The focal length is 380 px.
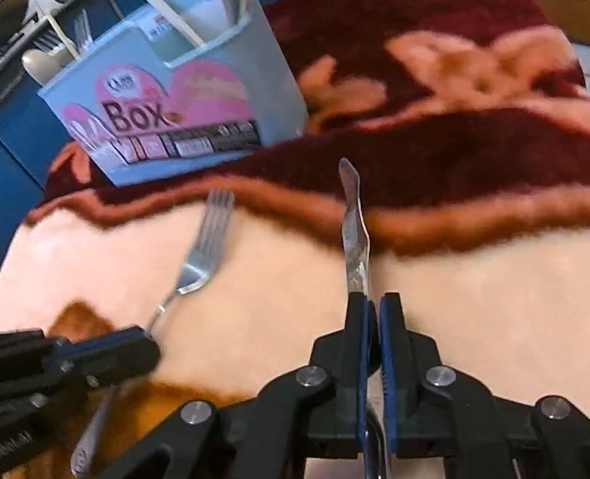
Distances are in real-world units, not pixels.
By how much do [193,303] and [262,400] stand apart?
0.111 m

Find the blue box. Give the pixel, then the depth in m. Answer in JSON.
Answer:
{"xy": [174, 104], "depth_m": 0.211}

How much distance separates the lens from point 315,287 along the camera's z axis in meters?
0.152

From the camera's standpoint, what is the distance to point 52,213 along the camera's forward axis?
340 millimetres

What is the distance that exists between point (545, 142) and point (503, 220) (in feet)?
0.160

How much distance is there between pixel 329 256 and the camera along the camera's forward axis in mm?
157

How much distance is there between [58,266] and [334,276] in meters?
0.252

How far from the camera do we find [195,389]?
151 millimetres

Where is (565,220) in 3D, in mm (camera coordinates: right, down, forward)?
(102, -6, 115)

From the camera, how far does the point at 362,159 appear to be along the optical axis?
0.592 ft

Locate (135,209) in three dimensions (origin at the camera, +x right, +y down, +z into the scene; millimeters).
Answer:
(-117, -19, 254)

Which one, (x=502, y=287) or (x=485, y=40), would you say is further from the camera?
(x=485, y=40)

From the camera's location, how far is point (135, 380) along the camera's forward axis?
0.169m

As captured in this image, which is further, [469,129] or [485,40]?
[485,40]

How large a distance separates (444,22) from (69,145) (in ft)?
1.589

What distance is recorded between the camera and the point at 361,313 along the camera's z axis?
107 mm

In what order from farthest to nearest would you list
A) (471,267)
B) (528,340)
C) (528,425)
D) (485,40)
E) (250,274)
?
(485,40)
(250,274)
(471,267)
(528,340)
(528,425)

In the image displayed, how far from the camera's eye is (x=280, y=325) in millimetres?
150
